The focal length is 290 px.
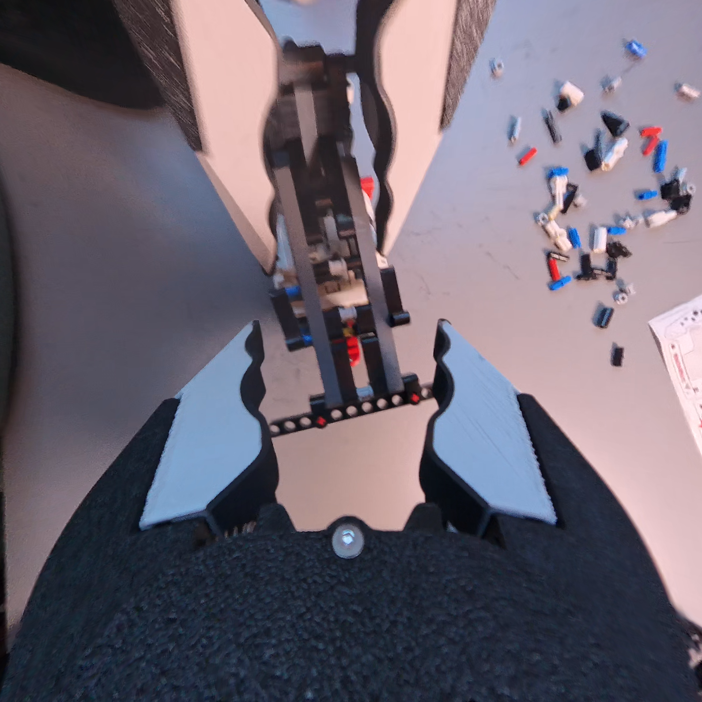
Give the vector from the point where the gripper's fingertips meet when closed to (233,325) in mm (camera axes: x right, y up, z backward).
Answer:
(-82, 3, -53)

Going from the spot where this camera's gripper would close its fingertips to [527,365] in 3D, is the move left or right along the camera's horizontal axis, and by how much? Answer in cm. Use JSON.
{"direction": "right", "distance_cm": 13.7}

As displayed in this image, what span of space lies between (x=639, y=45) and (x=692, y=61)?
0.055 meters

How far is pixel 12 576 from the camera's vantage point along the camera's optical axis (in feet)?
0.621

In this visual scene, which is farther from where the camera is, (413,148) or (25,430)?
(25,430)

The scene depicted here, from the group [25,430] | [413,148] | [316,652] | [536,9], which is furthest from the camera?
[536,9]

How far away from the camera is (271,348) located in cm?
20.9

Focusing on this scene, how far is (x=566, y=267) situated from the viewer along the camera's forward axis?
232 mm

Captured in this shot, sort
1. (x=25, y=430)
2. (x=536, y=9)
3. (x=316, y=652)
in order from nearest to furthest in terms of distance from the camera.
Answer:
(x=316, y=652)
(x=25, y=430)
(x=536, y=9)

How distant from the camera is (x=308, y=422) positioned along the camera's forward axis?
14.7cm

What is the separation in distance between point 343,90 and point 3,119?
0.758 ft

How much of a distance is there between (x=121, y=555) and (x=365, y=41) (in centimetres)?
15.1

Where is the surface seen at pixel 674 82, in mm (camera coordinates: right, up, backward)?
(265, 220, -242)

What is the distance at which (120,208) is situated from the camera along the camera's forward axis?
0.649ft

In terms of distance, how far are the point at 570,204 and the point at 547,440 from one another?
0.773ft

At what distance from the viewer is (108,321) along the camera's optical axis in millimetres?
197

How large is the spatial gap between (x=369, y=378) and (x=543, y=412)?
0.076m

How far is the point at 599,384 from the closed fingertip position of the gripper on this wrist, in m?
0.218

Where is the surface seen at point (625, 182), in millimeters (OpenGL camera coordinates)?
(221, 135, -237)

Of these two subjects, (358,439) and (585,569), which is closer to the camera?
(585,569)

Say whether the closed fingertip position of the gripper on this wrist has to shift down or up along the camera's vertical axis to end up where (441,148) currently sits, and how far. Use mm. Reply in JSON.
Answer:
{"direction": "up", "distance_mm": 138}

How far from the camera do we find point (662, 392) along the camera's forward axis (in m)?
0.239

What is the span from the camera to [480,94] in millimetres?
225

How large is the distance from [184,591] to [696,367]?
0.365 meters

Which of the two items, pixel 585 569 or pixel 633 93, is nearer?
pixel 585 569

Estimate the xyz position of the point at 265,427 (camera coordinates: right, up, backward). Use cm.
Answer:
(-2.3, -2.1, -7.9)

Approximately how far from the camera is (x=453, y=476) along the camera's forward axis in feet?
0.217
